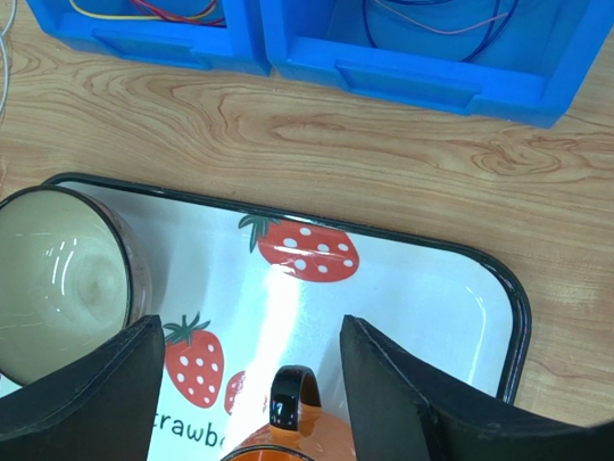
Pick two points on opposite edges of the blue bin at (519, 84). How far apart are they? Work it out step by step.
Real size ≈ 15.1 cm
Edge pixels: (272, 63), (591, 63)
Size in the image = 591 - 272 = 319 px
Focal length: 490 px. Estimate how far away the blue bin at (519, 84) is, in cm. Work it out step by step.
Depth = focal length × real size / size in the image = 490 × 15.1 / 319 = 23.2 cm
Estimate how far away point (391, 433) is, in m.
0.09
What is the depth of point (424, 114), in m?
0.29
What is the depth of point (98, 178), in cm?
35.4
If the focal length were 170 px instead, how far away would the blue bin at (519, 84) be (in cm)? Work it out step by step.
Depth = focal length × real size / size in the image = 170 × 15.1 / 319 = 8.0 cm
